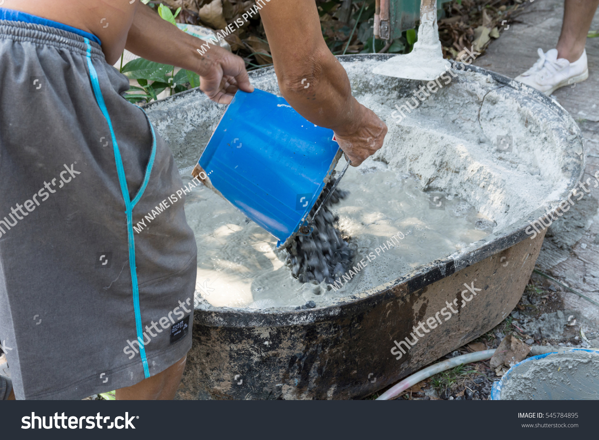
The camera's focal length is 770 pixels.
Range to the white sneaker?

8.2 ft

